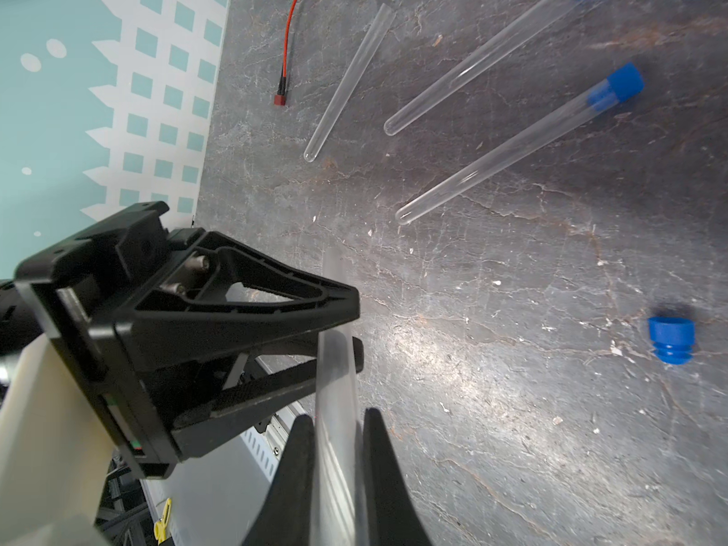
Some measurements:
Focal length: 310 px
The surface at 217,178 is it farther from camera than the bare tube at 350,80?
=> yes
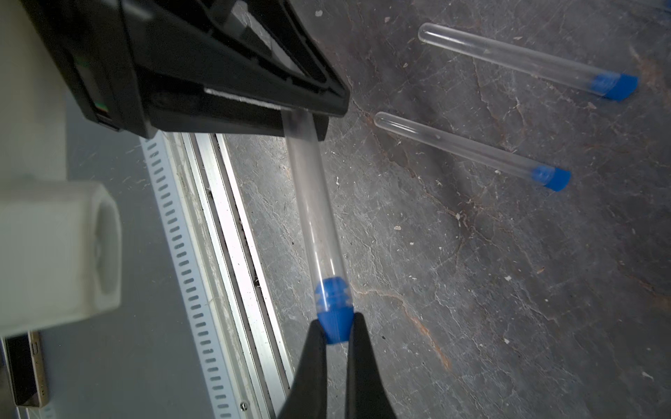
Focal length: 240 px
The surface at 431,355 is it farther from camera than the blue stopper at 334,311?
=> yes
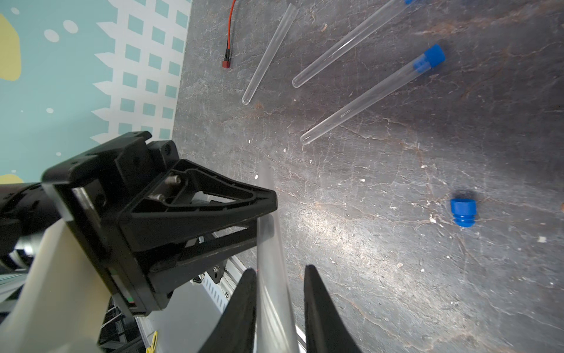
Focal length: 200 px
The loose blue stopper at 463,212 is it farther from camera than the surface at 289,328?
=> yes
